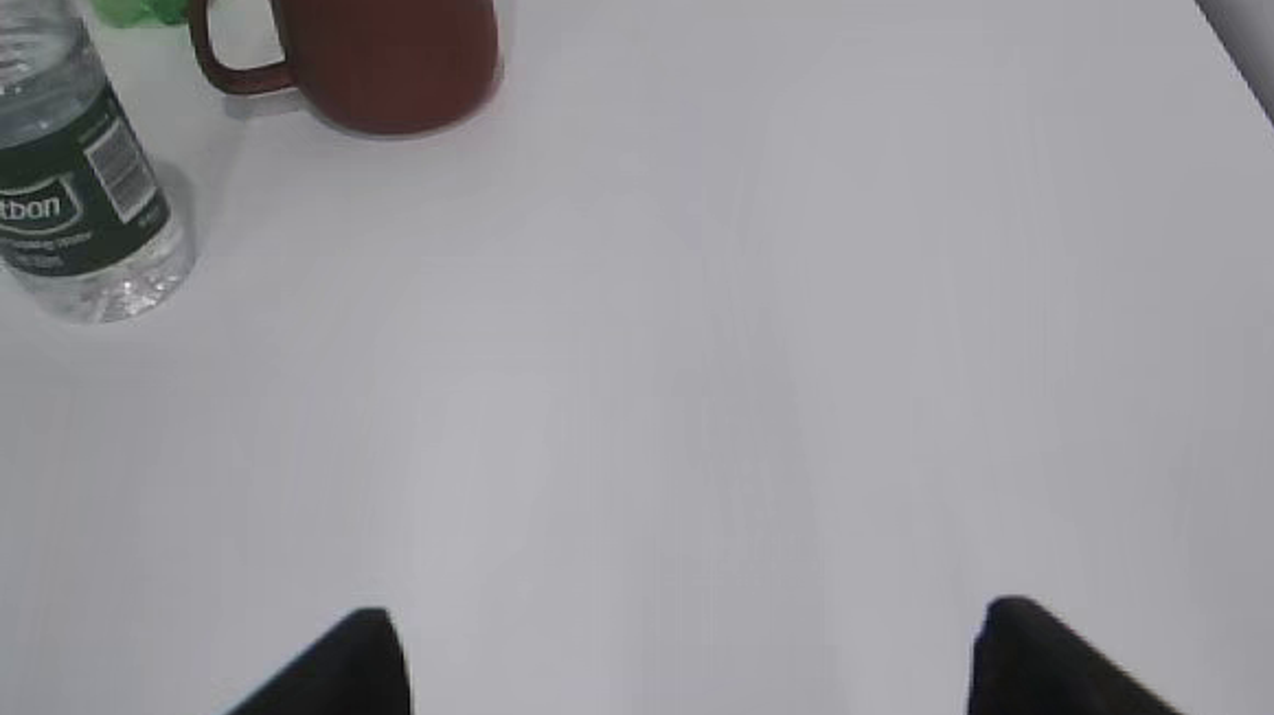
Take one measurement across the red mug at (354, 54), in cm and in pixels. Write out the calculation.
Real size ≈ 11.3 cm
Edge pixels: (198, 54), (496, 54)
Size in the image = 496 - 198 = 298 px
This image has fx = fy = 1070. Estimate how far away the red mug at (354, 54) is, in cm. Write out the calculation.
Depth = focal length · real size / size in the image = 1070 · 11.3 / 298 = 40.6 cm
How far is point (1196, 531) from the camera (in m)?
0.331
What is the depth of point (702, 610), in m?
0.317
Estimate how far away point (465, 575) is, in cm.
32.5
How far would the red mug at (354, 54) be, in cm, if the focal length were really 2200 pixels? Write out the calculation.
Depth = focal length · real size / size in the image = 2200 · 11.3 / 298 = 83.4 cm
